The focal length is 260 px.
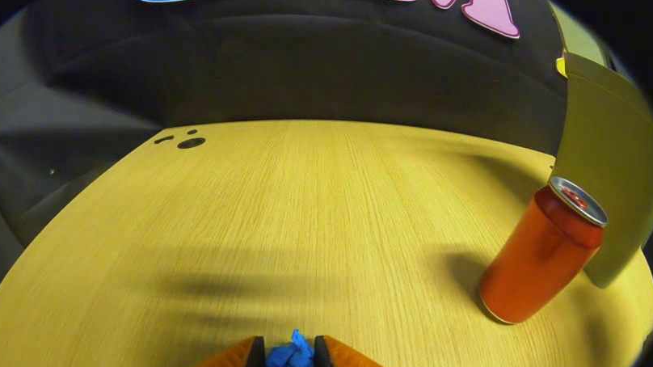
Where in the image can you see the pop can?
(541, 253)

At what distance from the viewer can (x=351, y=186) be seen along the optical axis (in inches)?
11.70

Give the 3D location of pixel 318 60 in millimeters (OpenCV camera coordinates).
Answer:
(-4, -251, 415)

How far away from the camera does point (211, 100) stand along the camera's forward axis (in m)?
0.451

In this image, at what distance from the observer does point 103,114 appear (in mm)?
387

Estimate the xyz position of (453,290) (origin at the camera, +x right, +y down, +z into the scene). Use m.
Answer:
(0.103, 0.087, 0.168)

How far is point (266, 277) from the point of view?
16.8cm

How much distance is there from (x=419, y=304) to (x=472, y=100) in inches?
19.69

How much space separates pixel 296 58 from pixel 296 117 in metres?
0.143

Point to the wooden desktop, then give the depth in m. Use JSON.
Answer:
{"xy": [286, 208], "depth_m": 0.248}

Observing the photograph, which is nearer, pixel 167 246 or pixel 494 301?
pixel 494 301

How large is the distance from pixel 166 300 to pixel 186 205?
130 mm

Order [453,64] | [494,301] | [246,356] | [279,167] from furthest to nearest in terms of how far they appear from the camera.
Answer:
1. [453,64]
2. [279,167]
3. [494,301]
4. [246,356]

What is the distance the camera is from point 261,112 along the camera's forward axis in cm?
48.8

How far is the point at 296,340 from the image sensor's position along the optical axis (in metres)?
0.116

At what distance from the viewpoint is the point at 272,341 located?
0.401 ft

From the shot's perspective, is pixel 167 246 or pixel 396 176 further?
pixel 396 176

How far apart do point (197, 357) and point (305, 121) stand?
0.484 metres

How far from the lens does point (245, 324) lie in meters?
0.131
